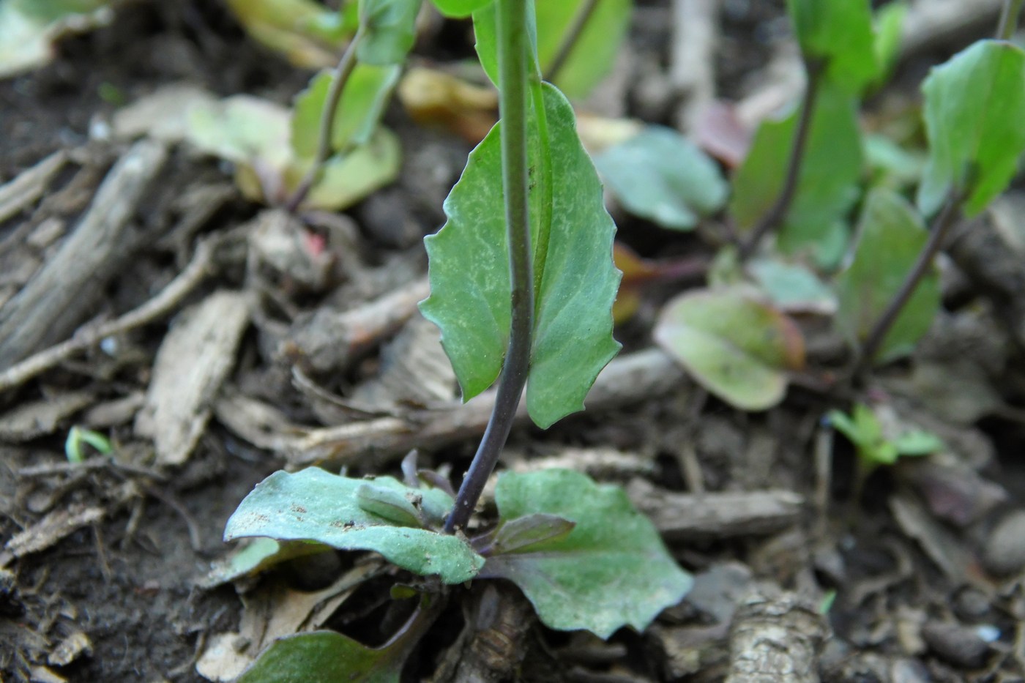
Q: I want to know how far the wood chip located at <191, 375> is from the camera. Use a full sentence.
A: Looking through the camera, the wood chip located at <191, 375> is about 130 millimetres away.
Q: Any idea how far the wood chip located at <191, 375> is from the small green seedling located at <878, 441>? Use a full sentence.
A: The 3D distance between the wood chip located at <191, 375> and the small green seedling located at <878, 441> comes to 82 millimetres.
Q: Which is farther away in this picture, the plant stem located at <791, 162> or the green leaf with serrated edge located at <561, 284>? Use a full sentence.
A: Of the plant stem located at <791, 162> and the green leaf with serrated edge located at <561, 284>, the one with the larger depth is the plant stem.
